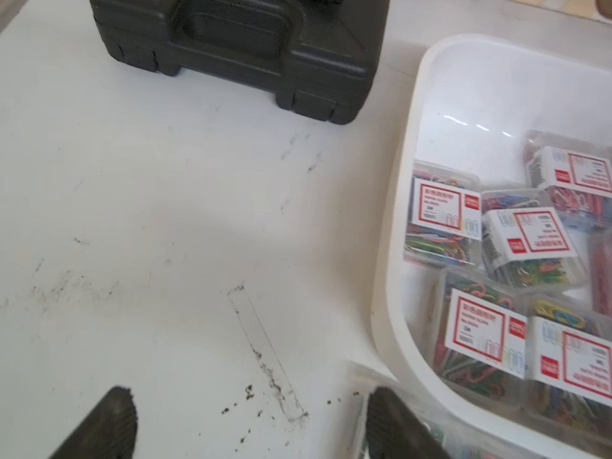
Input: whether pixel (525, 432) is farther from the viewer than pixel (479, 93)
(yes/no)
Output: no
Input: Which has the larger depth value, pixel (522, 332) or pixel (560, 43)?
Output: pixel (560, 43)
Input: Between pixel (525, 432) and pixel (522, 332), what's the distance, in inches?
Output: 3.0
